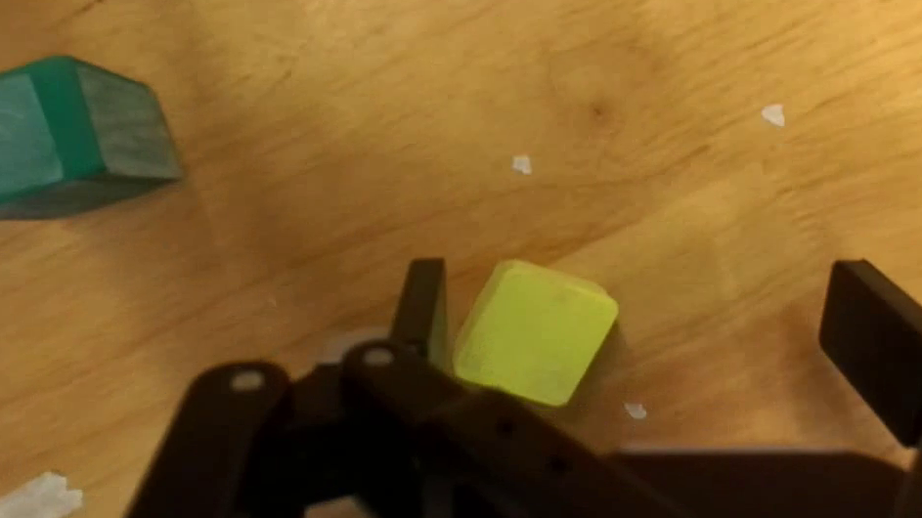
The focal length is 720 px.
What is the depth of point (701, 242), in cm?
20.0
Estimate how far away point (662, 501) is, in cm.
7.5
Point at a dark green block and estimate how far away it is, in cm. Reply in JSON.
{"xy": [38, 140], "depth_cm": 15.4}
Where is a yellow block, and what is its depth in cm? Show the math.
Location: (538, 323)
Endpoints: (472, 312), (595, 352)
Size in the image = sqrt((595 - 472)^2 + (352 - 312)^2) = 129 px
True size ≈ 3.2 cm
Distance = focal length * true size / size in the image = 720 * 3.2 / 129 = 17.9 cm
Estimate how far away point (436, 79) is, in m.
0.197
